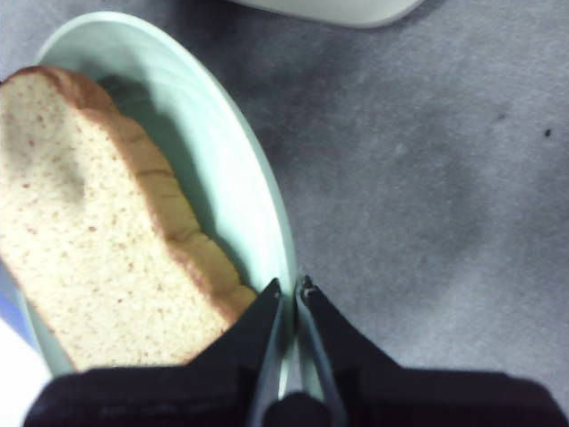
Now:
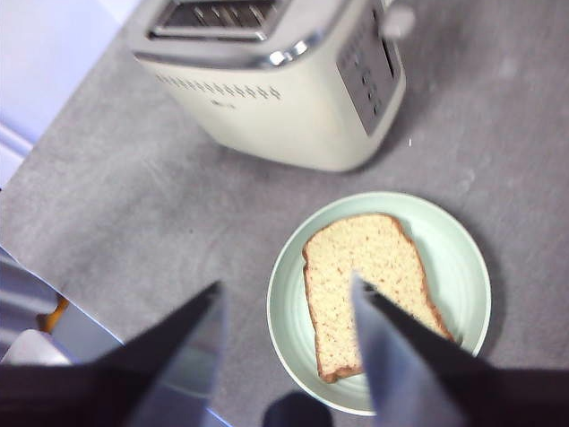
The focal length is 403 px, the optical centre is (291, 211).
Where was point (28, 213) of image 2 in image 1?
out of view
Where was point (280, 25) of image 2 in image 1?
out of view
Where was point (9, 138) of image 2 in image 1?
out of view
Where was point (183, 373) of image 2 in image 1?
on the gripper
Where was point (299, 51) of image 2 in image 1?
out of view
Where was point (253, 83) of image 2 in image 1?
out of view
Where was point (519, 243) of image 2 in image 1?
out of view
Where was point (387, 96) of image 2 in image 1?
out of view
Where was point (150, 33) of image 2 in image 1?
out of view
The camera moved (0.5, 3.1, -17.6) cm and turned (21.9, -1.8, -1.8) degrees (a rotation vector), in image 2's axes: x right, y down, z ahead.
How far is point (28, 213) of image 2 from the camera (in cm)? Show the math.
Same point in image 1: out of view, so can't triangulate
Depth by eye ≈ 69.1 cm
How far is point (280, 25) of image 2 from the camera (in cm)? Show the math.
Same point in image 1: out of view, so can't triangulate
Depth by eye ≈ 33.0 cm
